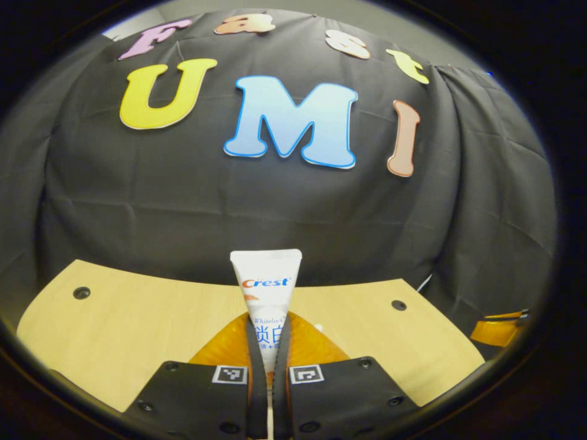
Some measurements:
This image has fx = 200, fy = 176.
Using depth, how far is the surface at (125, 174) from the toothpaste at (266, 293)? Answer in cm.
Roughly 64.8 centimetres in a straight line.
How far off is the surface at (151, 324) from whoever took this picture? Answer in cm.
Maybe 26.8 centimetres.
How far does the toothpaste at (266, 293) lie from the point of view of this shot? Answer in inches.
That's 4.3 inches.
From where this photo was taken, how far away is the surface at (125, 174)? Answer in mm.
436 millimetres or so.
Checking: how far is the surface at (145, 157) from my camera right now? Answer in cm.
I'd estimate 44.4 centimetres.
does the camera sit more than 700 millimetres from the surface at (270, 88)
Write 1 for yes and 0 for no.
0
